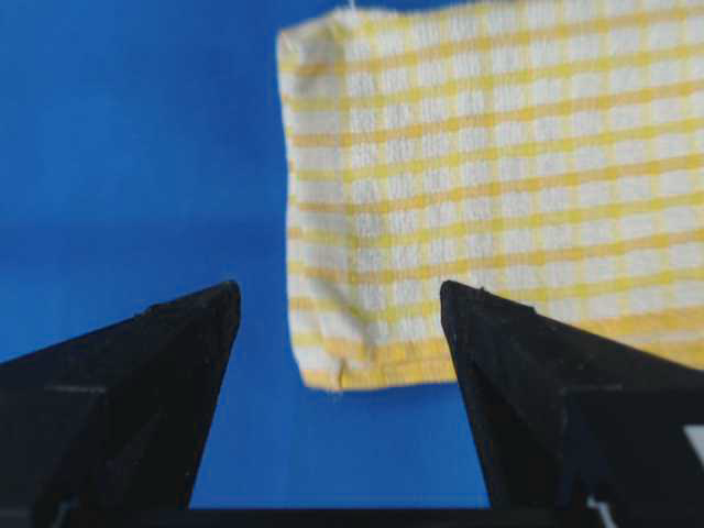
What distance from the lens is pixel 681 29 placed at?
0.857 feet

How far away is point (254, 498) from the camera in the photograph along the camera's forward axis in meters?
0.260

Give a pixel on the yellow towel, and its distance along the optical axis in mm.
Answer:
(495, 187), 266 mm

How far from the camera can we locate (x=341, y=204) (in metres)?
0.275

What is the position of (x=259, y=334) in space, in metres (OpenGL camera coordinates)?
(-0.034, -0.023, -0.274)

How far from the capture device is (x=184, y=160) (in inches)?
11.79

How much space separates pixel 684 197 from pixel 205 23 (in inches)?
8.21

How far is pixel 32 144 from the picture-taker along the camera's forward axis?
1.045ft

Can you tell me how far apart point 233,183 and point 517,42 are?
0.124m

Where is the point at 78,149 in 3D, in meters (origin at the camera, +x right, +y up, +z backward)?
(-0.118, 0.055, -0.313)

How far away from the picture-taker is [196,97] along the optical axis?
306mm

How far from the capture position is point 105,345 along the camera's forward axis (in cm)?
10.3

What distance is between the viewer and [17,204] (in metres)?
0.312

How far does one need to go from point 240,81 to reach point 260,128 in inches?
0.95

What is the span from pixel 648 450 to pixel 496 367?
0.043 metres
